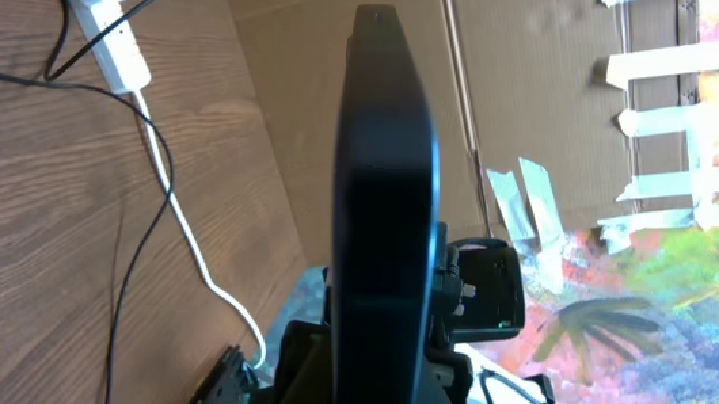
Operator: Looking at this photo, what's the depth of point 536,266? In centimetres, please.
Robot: Point 536,266 appears at a camera distance of 101.6 centimetres.
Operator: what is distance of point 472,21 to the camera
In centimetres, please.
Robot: Looking through the camera, point 472,21 is about 86.7 centimetres away.
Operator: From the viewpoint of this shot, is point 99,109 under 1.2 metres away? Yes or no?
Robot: yes
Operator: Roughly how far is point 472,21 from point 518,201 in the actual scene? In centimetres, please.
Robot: From point 472,21 to point 518,201 it is 39.1 centimetres.
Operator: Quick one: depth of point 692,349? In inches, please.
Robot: Point 692,349 has a depth from the camera of 40.1 inches.
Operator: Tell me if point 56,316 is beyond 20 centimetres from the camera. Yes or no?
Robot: yes
